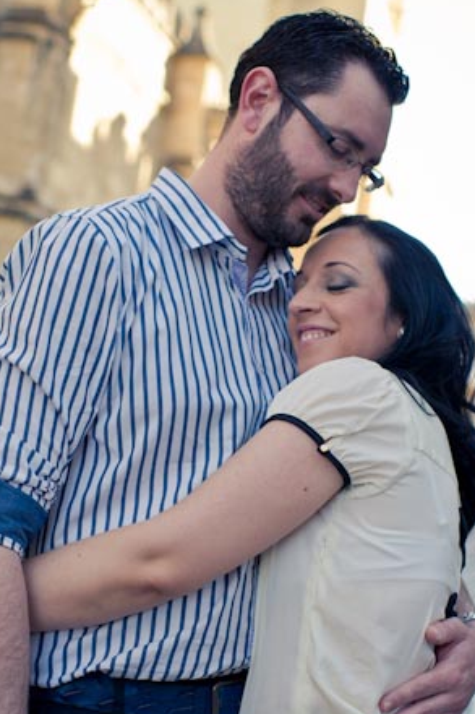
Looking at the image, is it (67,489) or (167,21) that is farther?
(167,21)

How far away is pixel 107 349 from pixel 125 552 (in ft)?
1.03

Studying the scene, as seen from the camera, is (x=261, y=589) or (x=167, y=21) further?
(x=167, y=21)

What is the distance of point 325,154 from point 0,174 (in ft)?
43.9

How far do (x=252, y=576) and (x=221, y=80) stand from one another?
71.4ft

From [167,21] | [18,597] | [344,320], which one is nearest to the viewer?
[18,597]

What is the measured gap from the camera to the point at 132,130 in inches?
783

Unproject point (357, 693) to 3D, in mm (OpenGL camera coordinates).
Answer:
(177, -498, -1781)

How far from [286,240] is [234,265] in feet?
0.38

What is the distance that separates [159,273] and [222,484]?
403 mm

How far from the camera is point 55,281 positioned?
1.84 m

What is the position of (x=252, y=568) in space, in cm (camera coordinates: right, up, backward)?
(2, -35, -199)

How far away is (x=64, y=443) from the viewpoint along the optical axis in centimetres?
180

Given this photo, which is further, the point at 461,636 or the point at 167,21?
the point at 167,21

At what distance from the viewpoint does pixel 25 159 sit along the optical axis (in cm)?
1502

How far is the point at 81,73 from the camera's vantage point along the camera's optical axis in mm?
16973

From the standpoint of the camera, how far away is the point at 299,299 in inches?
83.4

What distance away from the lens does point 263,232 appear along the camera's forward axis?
2.19 m

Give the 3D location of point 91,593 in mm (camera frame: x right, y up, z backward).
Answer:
(-218, -352, -1786)

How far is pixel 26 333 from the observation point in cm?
181

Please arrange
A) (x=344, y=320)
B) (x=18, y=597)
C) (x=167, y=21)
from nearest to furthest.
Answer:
(x=18, y=597), (x=344, y=320), (x=167, y=21)

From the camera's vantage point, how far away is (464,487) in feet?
7.16

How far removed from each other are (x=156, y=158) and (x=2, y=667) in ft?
66.1
